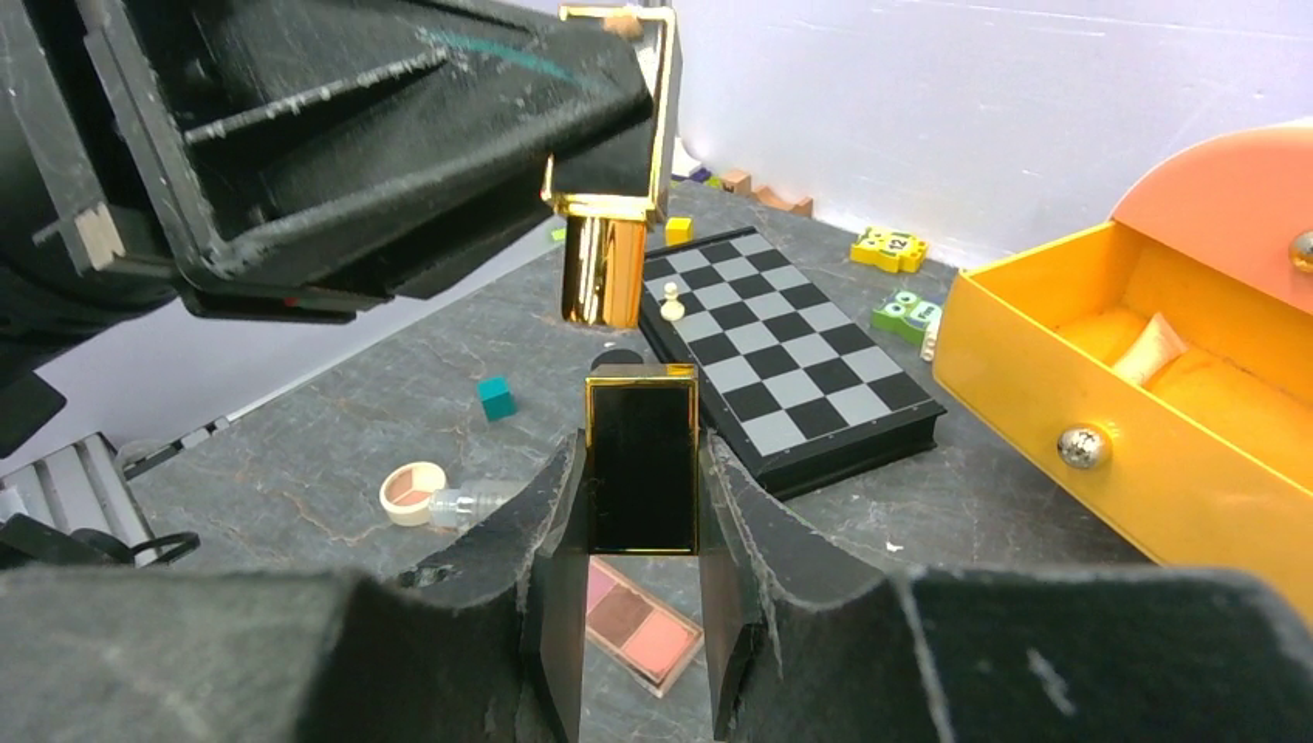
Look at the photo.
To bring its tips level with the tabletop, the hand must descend 0.280 m.
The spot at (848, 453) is 0.027 m above the tabletop.
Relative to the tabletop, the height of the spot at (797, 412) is 0.038 m.
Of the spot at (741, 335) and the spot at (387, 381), the spot at (387, 381) is lower.
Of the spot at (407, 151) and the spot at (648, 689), the spot at (407, 151) is higher.
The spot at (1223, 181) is 0.217 m above the tabletop.
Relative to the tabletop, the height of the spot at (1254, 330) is 0.130 m.
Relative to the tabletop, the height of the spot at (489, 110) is 0.350 m.
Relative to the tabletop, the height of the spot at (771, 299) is 0.037 m.
